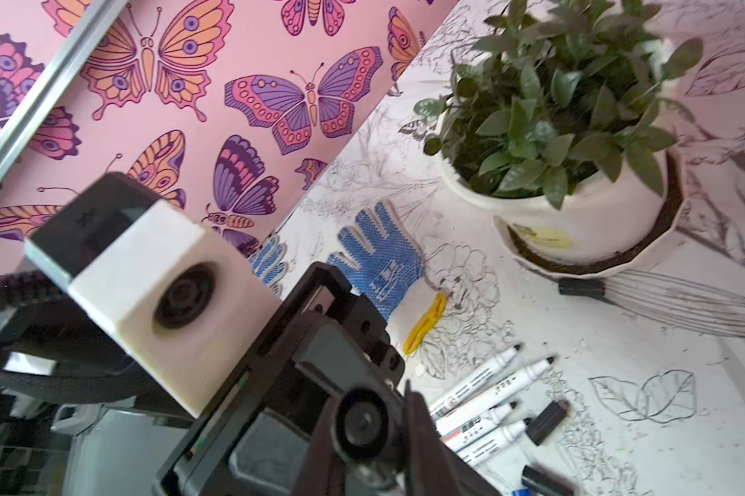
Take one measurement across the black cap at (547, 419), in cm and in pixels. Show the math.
True size ~ 3.8 cm
Edges: (530, 439), (563, 402)
Size in the image = sqrt((563 - 530)**2 + (439 - 402)**2) = 50 px
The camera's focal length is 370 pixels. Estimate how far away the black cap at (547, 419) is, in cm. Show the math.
Depth = focal length * true size / size in the image = 370 * 3.8 / 50 = 28.1 cm
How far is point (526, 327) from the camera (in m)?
0.35
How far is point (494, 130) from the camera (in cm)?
22.4
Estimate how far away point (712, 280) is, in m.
0.28
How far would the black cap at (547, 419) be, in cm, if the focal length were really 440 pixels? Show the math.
Depth = focal length * true size / size in the image = 440 * 3.8 / 50 = 33.4 cm
